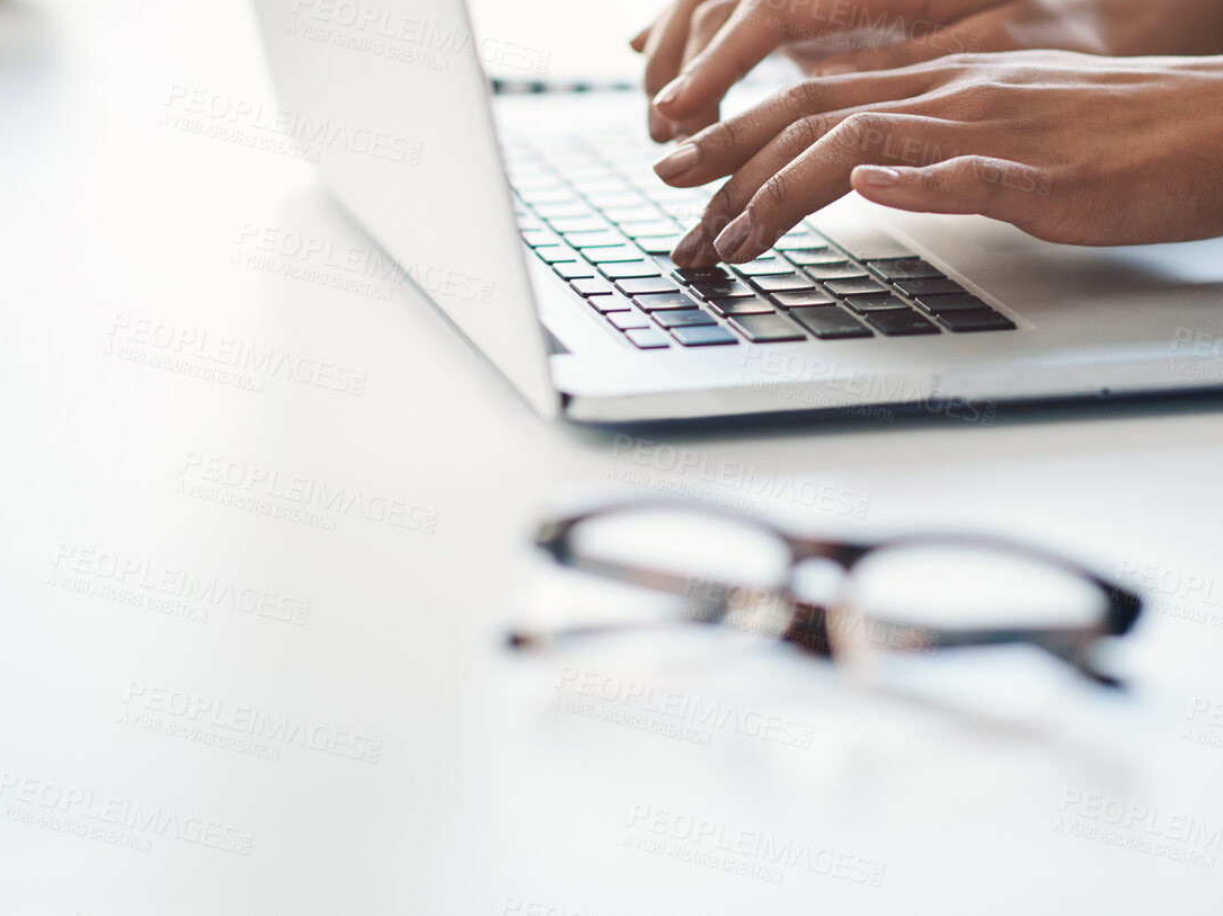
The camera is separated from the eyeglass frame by 592 millimetres.
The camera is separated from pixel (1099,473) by 658 millimetres.
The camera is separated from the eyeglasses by 591 millimetres.
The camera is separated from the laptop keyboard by 713 millimetres.
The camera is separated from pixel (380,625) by 586 millimetres.
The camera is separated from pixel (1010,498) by 643 millimetres.
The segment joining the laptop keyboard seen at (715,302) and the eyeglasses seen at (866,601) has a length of 143 millimetres.
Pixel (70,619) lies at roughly 587 millimetres from the camera.
